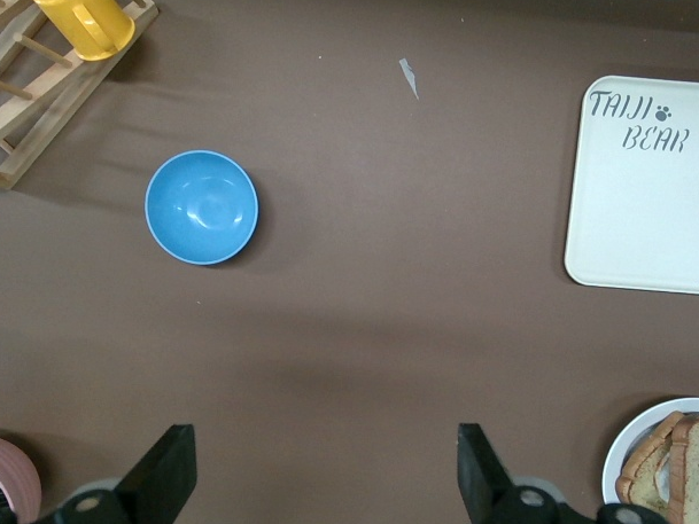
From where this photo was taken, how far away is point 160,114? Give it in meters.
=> 0.569 m or so.
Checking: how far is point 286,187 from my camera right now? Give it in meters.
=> Approximately 0.572 m.
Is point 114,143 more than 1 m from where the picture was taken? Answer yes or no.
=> No.
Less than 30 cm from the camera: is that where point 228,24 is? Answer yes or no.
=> No.
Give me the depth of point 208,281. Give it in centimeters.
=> Approximately 58.2 cm.
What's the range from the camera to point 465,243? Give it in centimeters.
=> 57.2 cm, roughly.
